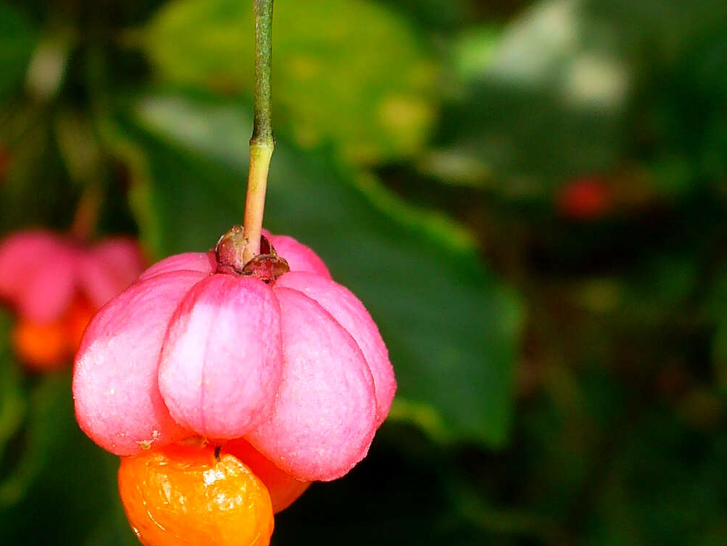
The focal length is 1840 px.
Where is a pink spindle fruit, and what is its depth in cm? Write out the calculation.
Position in the image: (237, 360)
Edge pixels: (79, 352), (393, 374)
Span in the image = sqrt((393 - 79)^2 + (374 - 352)^2) = 315 px
Physical span ≈ 1.2 cm
Depth = focal length * physical span / span in the image = 1840 * 1.2 / 315 = 7.0 cm
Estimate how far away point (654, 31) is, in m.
0.146
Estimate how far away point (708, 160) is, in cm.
13.8
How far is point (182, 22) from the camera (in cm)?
15.1
